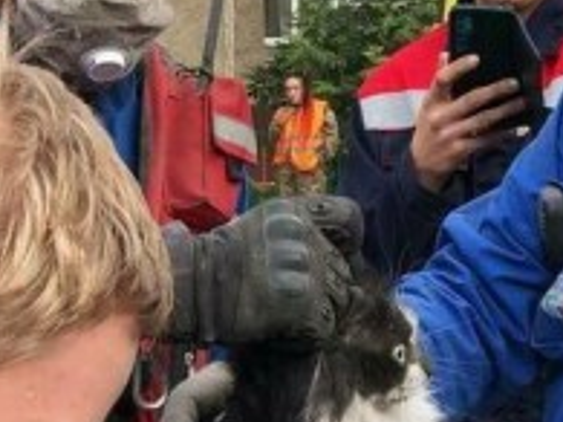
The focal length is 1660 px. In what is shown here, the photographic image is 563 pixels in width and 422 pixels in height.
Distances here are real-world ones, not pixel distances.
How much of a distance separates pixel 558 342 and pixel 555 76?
51.2 inches

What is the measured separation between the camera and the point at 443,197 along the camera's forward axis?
342 cm

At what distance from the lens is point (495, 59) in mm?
3340

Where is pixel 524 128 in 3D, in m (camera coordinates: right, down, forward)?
(0.48, -0.16, 3.35)

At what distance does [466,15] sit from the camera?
334cm

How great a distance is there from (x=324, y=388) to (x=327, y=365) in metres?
0.03

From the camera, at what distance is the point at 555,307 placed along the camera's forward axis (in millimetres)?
2403

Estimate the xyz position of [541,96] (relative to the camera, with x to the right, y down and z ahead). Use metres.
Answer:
(0.52, -0.23, 3.35)

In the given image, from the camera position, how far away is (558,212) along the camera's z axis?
8.16ft

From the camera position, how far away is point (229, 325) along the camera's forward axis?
1.84 meters

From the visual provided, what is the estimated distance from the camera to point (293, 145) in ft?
60.6

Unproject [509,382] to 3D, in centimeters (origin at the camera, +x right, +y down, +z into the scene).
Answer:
(35, 26, 256)

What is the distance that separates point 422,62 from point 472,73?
20.6 inches

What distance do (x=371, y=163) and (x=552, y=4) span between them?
1.75 ft

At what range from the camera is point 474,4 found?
138 inches

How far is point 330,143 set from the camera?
1906 cm

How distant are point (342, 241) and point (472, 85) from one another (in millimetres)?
1357

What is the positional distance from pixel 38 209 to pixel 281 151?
1747 centimetres
